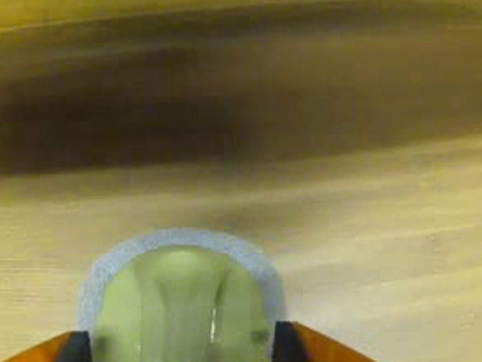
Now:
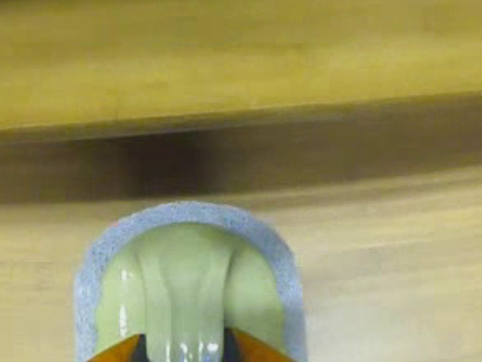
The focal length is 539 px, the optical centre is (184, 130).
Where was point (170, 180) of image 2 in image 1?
[142, 143]
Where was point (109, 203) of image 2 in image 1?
[50, 176]
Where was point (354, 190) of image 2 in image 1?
[396, 155]
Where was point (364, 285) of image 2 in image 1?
[417, 288]
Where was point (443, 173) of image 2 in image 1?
out of view
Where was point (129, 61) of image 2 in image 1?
out of view
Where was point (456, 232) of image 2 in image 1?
out of view
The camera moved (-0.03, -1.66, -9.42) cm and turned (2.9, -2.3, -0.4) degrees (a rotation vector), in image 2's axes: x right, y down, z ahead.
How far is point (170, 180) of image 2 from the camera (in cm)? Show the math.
Match in image 1: (142, 143)
Lens distortion: too large to triangulate
Depth ≈ 33.3 cm
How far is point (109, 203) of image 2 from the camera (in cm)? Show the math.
Match in image 1: (50, 176)
Lens distortion: too large to triangulate
Depth ≈ 32.8 cm
